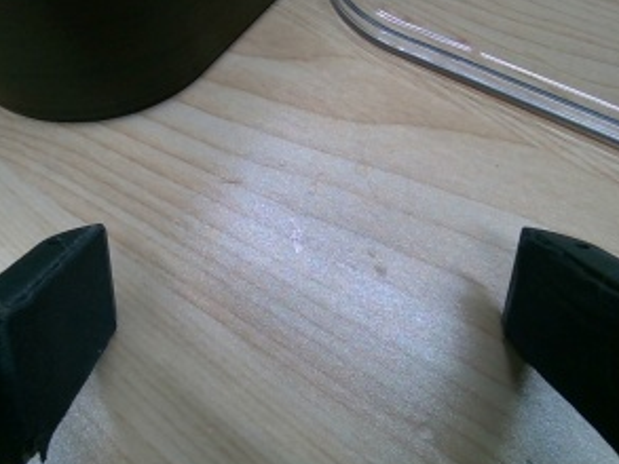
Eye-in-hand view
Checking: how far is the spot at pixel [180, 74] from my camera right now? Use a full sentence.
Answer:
The camera sees the spot at pixel [180, 74] at a depth of 12.0 cm.
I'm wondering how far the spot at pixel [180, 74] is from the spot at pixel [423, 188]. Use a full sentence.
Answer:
The straight-line distance between the spot at pixel [423, 188] and the spot at pixel [180, 74] is 7.0 cm.
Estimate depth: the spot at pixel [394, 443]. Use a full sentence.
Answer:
The estimated depth of the spot at pixel [394, 443] from the camera is 9.1 cm.
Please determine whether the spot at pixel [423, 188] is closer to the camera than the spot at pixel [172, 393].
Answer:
no
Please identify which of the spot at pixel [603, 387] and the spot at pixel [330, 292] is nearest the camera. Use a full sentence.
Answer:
Of the spot at pixel [330, 292] and the spot at pixel [603, 387], the one nearer the lens is the spot at pixel [603, 387].
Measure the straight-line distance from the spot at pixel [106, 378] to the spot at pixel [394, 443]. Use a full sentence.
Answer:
distance from the spot at pixel [106, 378] to the spot at pixel [394, 443] is roughly 5.9 cm
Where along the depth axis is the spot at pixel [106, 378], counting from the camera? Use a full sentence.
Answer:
Relative to the camera, the spot at pixel [106, 378] sits at a depth of 9.1 cm.
